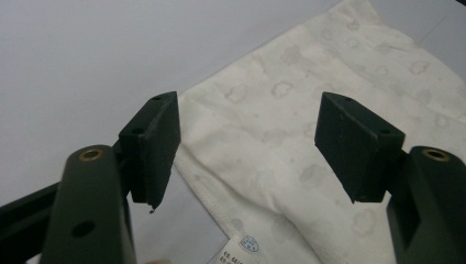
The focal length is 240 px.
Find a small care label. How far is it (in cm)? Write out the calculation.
Location: (239, 253)
Opposite edges: (222, 249), (258, 249)
Apparent size = 258 - 222 = 36 px
Physical size ≈ 2.2 cm
Distance from the camera = focal length × physical size / apparent size = 240 × 2.2 / 36 = 14.7 cm
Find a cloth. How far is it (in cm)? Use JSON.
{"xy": [253, 167], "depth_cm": 16.4}
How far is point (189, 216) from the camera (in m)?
0.15
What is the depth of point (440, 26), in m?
0.31
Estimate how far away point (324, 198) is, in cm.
16.4
